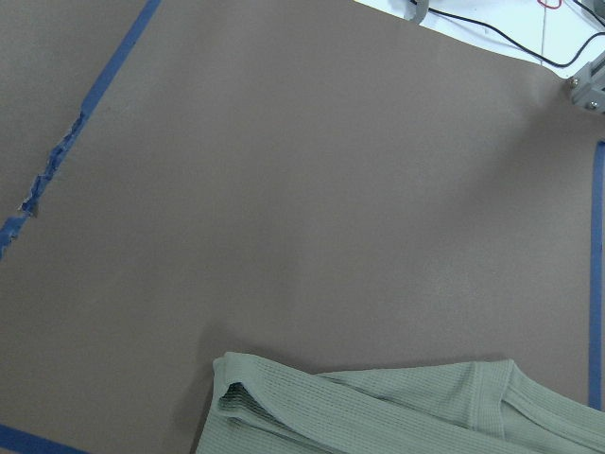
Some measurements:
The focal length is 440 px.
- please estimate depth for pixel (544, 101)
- 39.3 cm
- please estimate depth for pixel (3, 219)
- 27.3 cm
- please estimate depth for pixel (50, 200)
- 28.2 cm
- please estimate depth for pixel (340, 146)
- 33.7 cm
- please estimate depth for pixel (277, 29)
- 36.9 cm
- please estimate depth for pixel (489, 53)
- 40.3 cm
